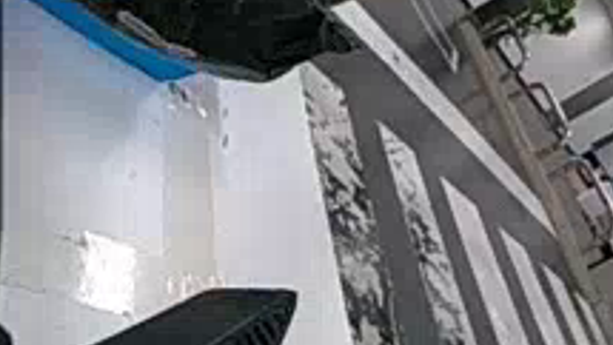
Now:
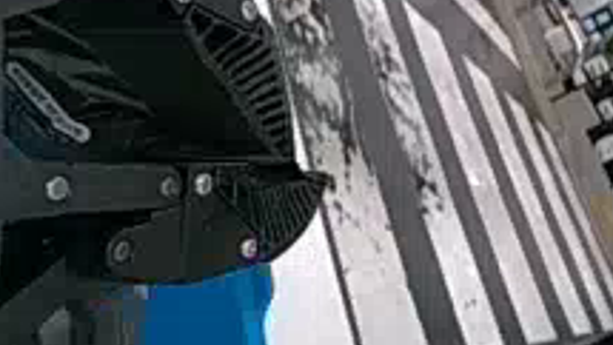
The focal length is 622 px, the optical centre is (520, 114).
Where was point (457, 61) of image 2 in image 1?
[494, 235]
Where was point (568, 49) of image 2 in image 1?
[603, 212]
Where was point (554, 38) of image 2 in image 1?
[587, 201]
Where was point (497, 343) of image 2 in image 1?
out of view
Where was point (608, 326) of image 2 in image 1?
out of view
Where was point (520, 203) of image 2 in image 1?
out of view
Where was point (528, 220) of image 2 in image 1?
out of view
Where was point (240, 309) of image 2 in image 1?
out of view
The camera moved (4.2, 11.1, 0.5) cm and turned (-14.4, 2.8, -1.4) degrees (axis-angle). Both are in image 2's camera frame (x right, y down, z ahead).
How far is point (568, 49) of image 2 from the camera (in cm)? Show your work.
Same point in image 1: (603, 212)
Lens distortion: small
Corrected for the turn = (603, 212) rotated by (14.4, -2.8, 1.4) degrees = (571, 56)
Disparity in y = 56 - 49 = 7 px, too small to triangulate
Depth by eye ~ 803.3 cm
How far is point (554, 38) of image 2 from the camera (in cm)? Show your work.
Same point in image 1: (587, 201)
Lens distortion: small
Corrected for the turn = (587, 201) rotated by (14.4, -2.8, 1.4) degrees = (556, 45)
Disparity in y = 45 - 38 = 7 px, too small to triangulate
Depth by eye ~ 803.6 cm
